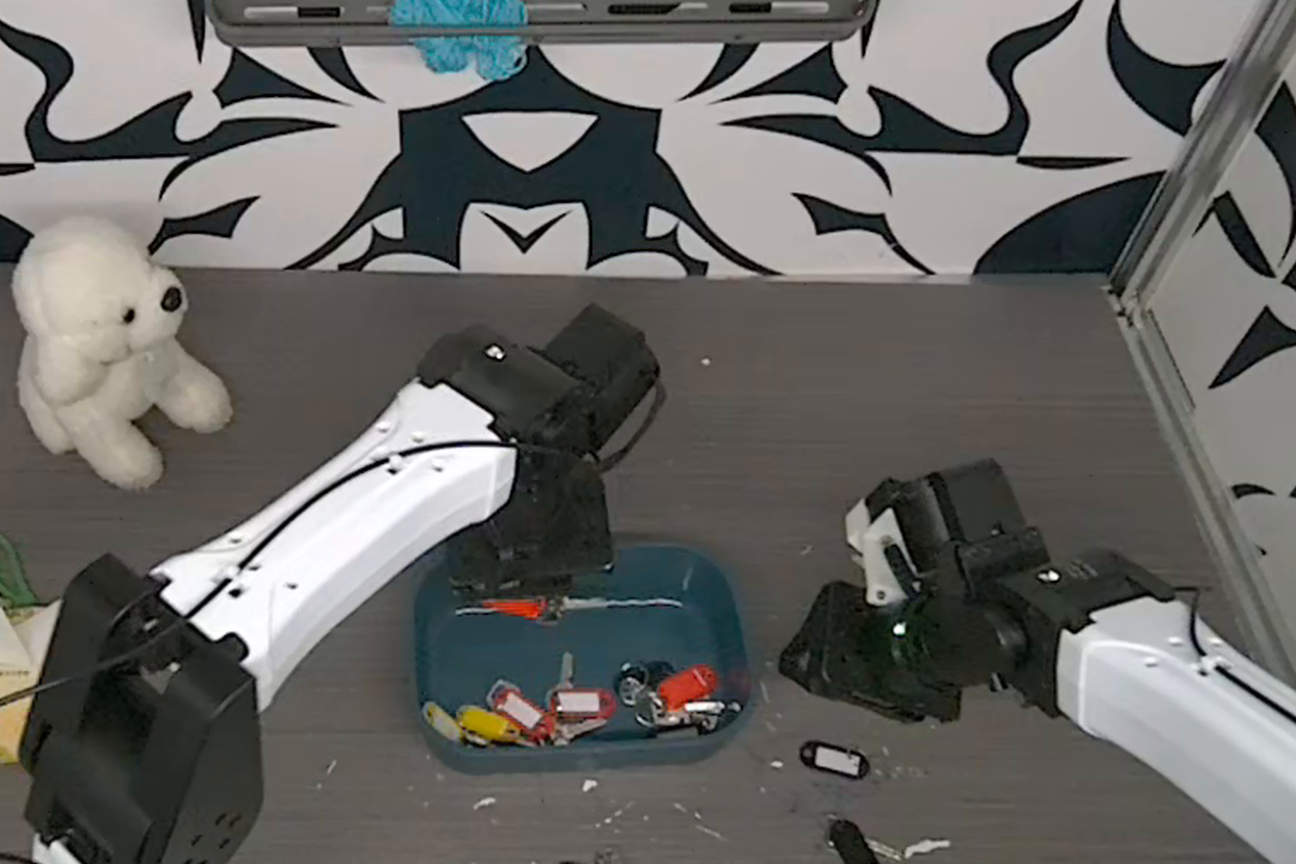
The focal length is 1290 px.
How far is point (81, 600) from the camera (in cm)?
52.3
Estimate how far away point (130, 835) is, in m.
0.522
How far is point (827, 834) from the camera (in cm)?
89.8
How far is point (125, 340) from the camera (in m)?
0.981
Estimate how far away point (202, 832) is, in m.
0.528
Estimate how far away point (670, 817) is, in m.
0.908
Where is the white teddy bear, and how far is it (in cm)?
(103, 359), 97.9 cm
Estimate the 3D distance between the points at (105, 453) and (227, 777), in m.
0.584
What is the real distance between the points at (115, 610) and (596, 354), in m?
0.311
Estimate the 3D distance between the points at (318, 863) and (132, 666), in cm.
37.1
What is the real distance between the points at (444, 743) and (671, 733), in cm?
16.4
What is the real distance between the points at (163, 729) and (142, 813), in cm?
4.2
